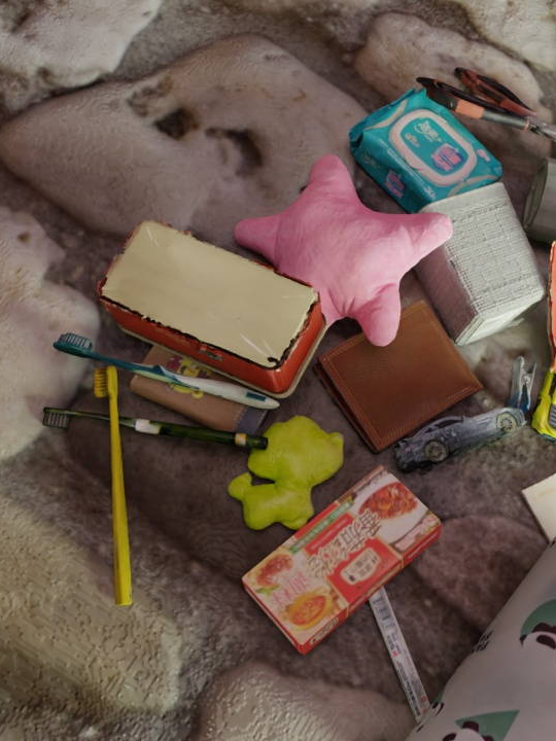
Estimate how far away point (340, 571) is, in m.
0.75
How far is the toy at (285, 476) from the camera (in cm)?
78.8
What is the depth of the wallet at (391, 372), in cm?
84.2
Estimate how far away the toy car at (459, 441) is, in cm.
81.9
